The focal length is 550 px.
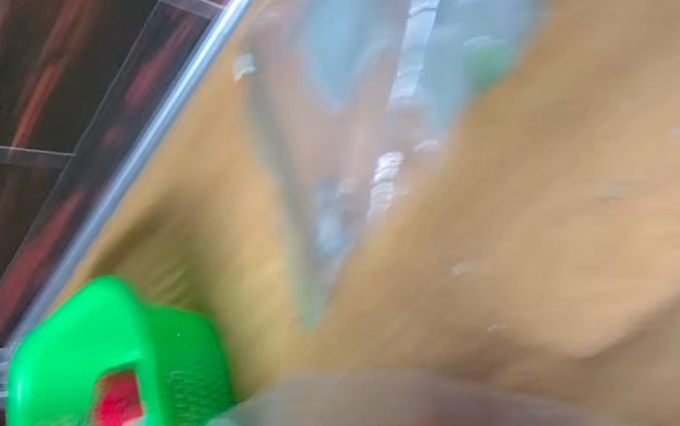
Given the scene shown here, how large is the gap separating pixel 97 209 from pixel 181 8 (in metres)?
0.270

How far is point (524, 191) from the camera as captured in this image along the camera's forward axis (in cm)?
33.9

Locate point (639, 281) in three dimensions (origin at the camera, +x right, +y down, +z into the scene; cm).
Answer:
(17.0, 3.5, 28.3)

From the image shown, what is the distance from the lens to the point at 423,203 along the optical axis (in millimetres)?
394

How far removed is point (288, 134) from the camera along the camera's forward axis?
497 millimetres

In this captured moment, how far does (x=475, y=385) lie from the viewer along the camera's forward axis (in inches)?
13.70

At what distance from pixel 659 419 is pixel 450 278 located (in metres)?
0.158

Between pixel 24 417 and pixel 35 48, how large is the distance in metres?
0.333

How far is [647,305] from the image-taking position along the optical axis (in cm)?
27.8

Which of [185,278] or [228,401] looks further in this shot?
[185,278]

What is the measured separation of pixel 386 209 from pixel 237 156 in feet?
0.615

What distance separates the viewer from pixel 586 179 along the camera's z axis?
1.023 feet

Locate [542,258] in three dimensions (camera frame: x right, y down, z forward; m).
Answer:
(0.128, 0.026, 0.325)

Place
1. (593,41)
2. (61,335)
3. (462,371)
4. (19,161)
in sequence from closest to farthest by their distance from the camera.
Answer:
1. (593,41)
2. (462,371)
3. (61,335)
4. (19,161)

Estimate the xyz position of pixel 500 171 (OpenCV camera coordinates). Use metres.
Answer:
(0.107, -0.025, 0.353)

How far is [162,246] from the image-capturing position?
625 mm

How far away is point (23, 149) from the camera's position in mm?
651

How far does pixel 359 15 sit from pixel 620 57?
7.91 inches

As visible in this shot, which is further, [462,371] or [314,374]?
[314,374]

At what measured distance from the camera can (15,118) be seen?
61.5cm

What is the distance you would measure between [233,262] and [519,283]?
0.972ft

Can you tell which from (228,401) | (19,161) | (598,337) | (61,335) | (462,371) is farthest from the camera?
(19,161)
